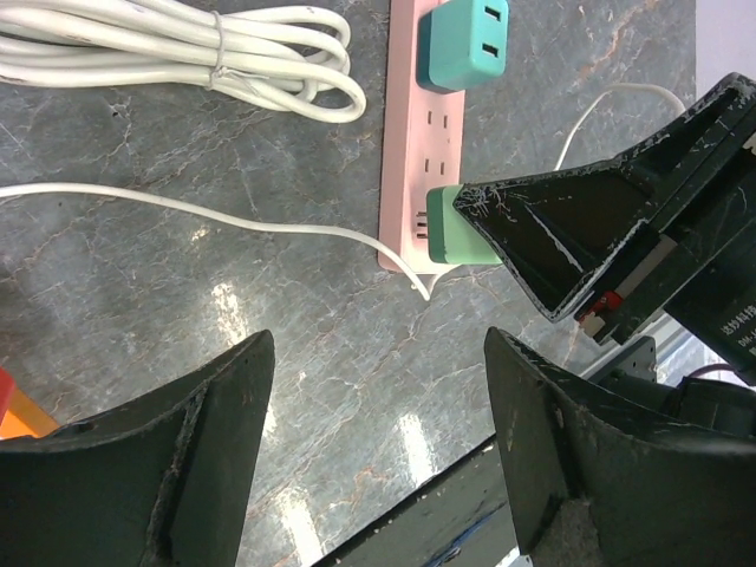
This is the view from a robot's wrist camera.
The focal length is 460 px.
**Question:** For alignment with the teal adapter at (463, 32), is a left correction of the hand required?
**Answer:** No.

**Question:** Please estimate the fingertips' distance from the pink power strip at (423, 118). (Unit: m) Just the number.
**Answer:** 0.168

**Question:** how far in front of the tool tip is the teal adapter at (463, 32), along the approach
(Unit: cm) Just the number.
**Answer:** 16.4

